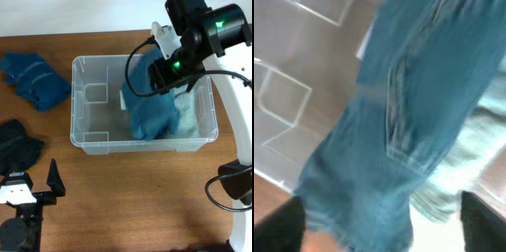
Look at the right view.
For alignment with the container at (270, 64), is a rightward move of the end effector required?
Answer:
no
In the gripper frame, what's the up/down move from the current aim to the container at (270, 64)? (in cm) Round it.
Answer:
1 cm up
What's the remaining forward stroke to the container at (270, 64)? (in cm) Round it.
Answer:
30 cm
